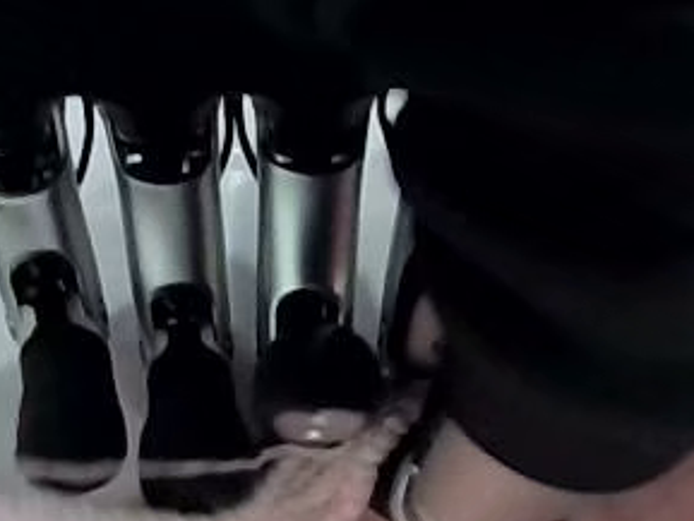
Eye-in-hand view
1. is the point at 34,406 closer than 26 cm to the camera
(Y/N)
Y
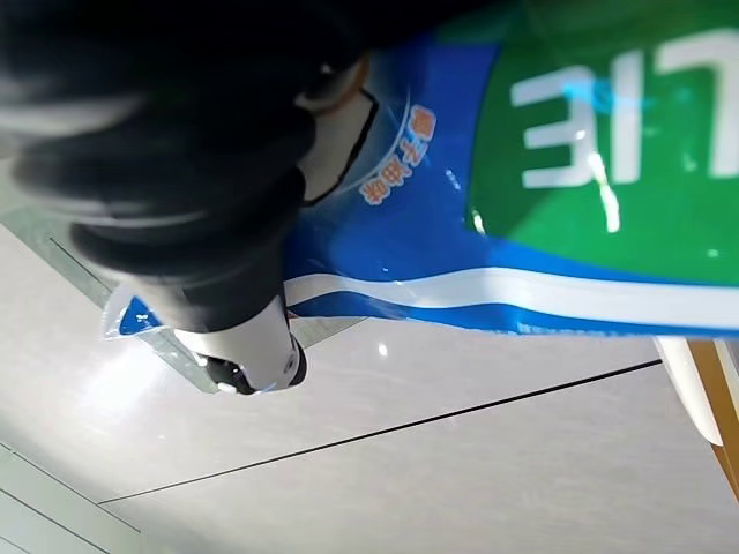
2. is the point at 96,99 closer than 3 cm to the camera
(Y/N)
N
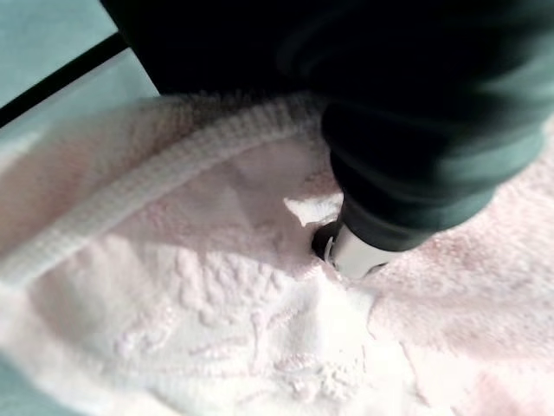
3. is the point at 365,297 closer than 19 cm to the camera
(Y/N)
Y
